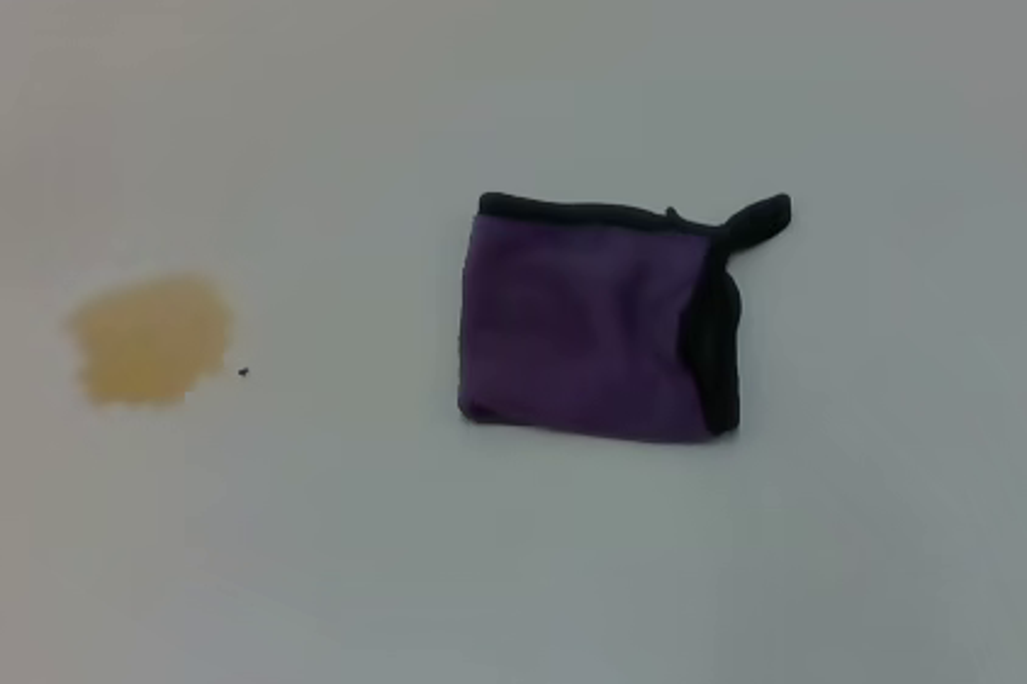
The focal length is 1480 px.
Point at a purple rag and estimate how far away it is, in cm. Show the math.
Pixel: (597, 322)
Edges: (461, 316), (739, 319)
Size in the image = sqrt((739 - 461)^2 + (319 - 316)^2) = 278 px
Real size ≈ 11.4 cm
Depth = focal length * real size / size in the image = 1480 * 11.4 / 278 = 60.7 cm
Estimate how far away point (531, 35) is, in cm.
70.0
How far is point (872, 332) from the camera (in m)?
0.61
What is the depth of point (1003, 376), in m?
0.60
